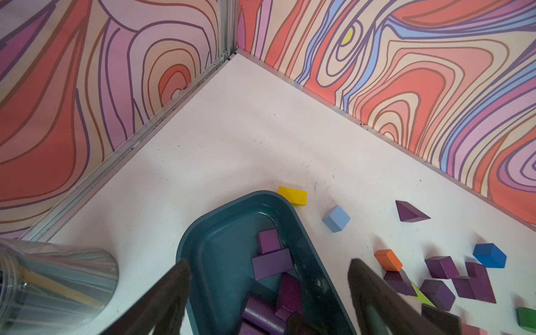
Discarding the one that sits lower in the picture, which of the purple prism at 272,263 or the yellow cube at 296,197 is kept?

the yellow cube

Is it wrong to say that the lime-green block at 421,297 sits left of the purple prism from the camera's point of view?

yes

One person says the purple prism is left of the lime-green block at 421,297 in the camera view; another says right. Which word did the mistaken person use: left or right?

right

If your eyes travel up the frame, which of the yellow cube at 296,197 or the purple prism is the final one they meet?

the yellow cube

